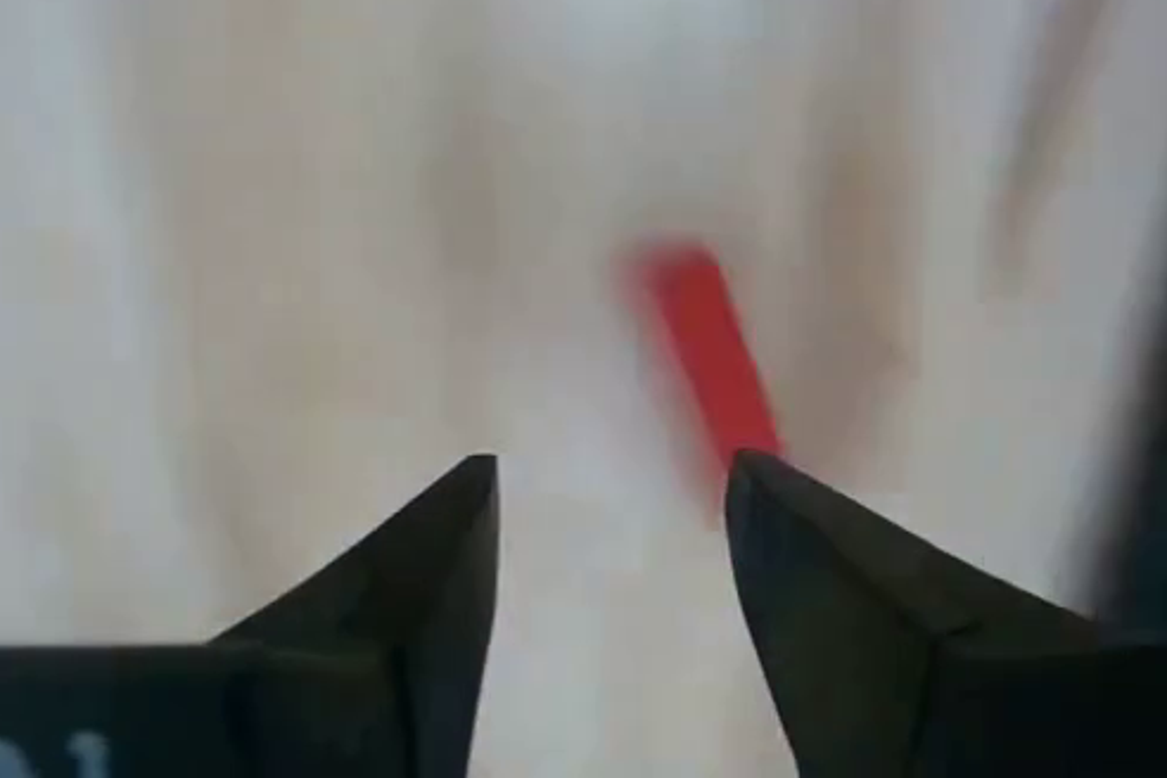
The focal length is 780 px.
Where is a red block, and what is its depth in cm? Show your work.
Pixel: (708, 375)
Edge pixels: (678, 366), (743, 341)
Size in the image = sqrt((743 - 678)^2 + (366 - 341)^2) = 70 px
Real size: about 1.7 cm
Depth = focal length * real size / size in the image = 780 * 1.7 / 70 = 18.9 cm
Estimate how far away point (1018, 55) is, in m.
0.175
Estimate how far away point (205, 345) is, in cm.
18.8
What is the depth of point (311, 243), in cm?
18.1
